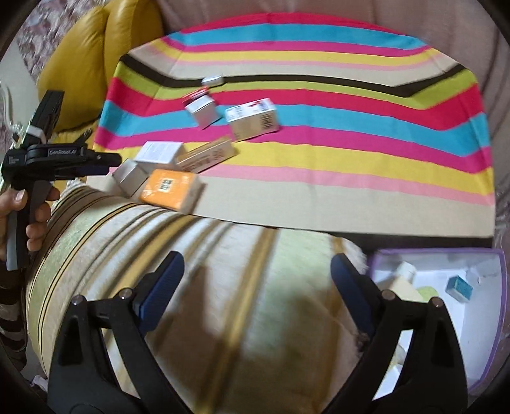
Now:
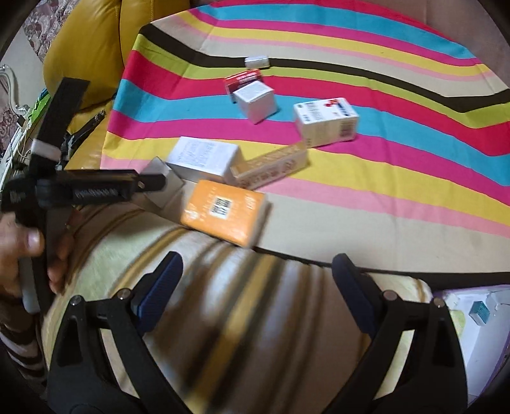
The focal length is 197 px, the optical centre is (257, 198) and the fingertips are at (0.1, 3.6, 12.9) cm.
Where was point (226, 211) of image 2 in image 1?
[169, 186]
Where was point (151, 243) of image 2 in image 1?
[112, 210]
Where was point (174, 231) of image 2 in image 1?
[130, 204]
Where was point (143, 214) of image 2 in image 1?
[112, 197]
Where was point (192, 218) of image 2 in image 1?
[147, 195]
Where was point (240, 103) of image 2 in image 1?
[193, 115]
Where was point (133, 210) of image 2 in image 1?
[105, 196]
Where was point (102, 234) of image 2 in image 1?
[80, 211]
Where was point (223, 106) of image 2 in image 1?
[181, 119]
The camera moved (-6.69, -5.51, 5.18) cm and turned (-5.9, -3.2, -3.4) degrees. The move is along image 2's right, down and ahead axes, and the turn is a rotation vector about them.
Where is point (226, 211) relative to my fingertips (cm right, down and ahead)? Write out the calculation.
In image 1: (169, 186)
Lens distortion: small
Corrected for the turn = (169, 186) rotated by (5.9, 3.2, 3.4) degrees = (182, 161)
Disparity in y = 161 - 211 = -50 px
Pixels from centre = 161 - 198 = -37 px
Depth = (focal length * move down - pixels from centre * move ahead) / disparity = (197 * (-5.51) - (-37) * 5.18) / (-50) = (-1085.47 - (-191.66)) / (-50) = -893.81 / (-50) = 17.9 cm
Right of the camera = (x - centre x) * depth / focal length = (226 - 257) * 17.9 / 197 = -2.8 cm
Down from the camera = (y - centre y) * depth / focal length = (211 - 198) * 17.9 / 197 = 1.2 cm
From the fingertips = (right, down, depth) - fingertips = (-2.8, 1.2, 17.9) - (0.1, 3.6, 12.9) = (-2.9, -2.4, 5.0) cm
Would the fingertips close on that exact spot? no
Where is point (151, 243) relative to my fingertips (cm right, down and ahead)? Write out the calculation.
In image 1: (112, 210)
Lens distortion: too large to triangulate
Depth by eye: about 14.6 cm
Right of the camera: about -9.0 cm
Down from the camera: about 3.8 cm
From the fingertips = (right, down, depth) - fingertips = (-9.0, 3.8, 14.6) - (0.1, 3.6, 12.9) = (-9.1, 0.2, 1.7) cm
Would the fingertips close on that exact spot? no
